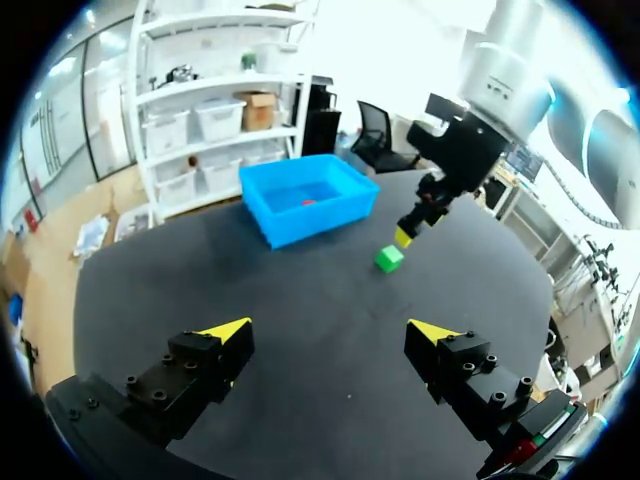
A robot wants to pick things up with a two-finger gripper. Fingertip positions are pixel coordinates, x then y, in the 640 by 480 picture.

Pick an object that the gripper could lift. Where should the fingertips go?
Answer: [[369, 252], [405, 270]]

